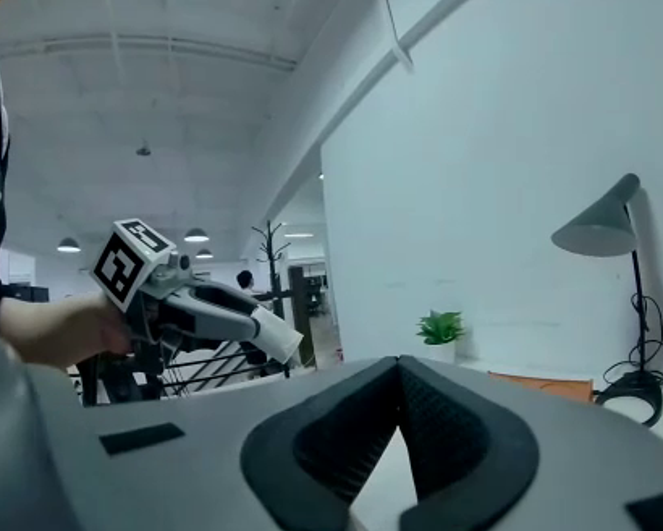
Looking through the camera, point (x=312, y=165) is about two hundred nineteen centimetres away.
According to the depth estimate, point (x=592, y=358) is thirty-eight centimetres from the camera.
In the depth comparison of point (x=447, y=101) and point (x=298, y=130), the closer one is point (x=447, y=101).
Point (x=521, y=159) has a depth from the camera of fifty-one centimetres.
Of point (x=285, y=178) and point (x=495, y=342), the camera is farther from point (x=285, y=178).
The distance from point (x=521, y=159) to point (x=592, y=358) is fifty-nine centimetres.
